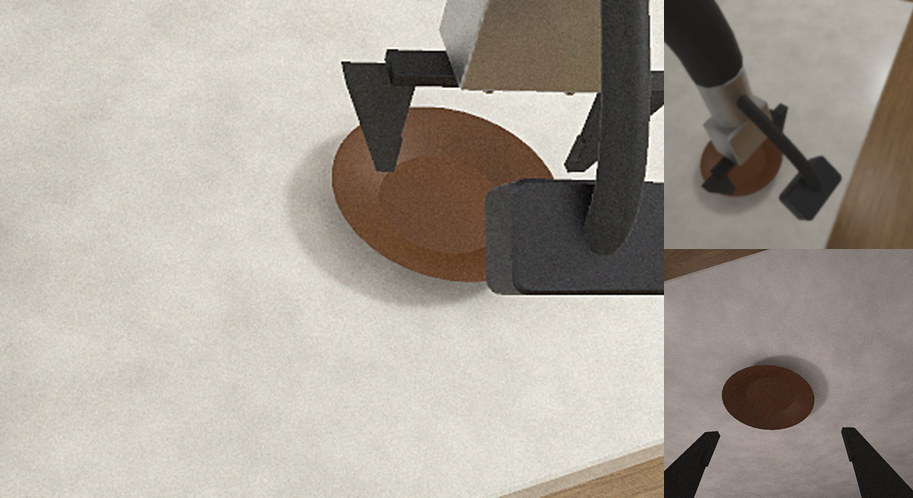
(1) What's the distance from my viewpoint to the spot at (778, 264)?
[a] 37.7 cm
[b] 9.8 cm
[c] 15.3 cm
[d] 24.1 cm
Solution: [c] 15.3 cm
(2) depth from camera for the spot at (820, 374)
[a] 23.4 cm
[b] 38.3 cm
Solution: [a] 23.4 cm
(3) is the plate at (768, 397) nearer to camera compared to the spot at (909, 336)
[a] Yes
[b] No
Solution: [b] No
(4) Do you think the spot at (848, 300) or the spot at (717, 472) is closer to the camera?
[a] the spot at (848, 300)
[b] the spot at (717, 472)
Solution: [a] the spot at (848, 300)
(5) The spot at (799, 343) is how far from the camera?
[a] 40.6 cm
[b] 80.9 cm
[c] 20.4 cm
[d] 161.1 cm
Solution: [c] 20.4 cm
